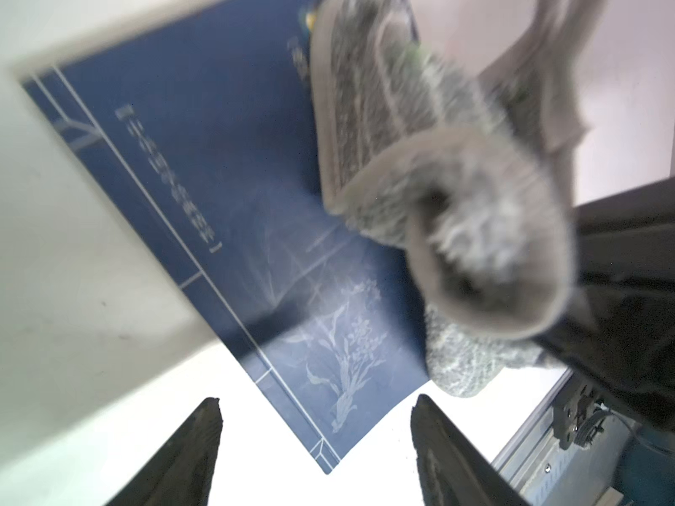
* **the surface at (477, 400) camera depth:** 24.0 cm
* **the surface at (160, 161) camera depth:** 9.4 cm
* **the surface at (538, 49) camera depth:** 8.0 cm
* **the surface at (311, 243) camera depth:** 13.1 cm
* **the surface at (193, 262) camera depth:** 10.6 cm
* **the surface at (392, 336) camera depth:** 17.2 cm
